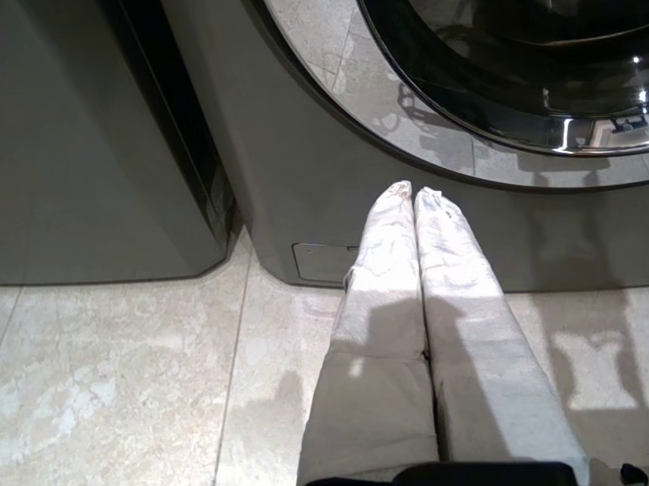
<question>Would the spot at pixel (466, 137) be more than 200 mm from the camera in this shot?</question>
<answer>yes</answer>
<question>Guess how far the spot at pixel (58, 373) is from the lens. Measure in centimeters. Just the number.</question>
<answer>77</answer>
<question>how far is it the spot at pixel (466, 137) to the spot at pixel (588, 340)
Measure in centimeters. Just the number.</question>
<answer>46</answer>
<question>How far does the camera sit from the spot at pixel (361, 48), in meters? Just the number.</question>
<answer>0.36</answer>
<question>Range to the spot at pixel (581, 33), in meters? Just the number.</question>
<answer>0.38</answer>
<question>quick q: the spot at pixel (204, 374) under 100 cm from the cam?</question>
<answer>yes</answer>
